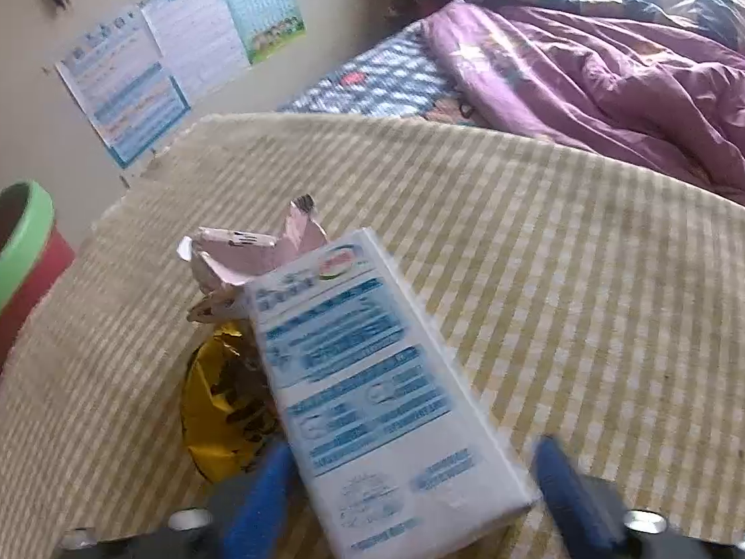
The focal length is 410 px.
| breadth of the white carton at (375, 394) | 5.0 centimeters |
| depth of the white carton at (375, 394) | 10.6 centimeters |
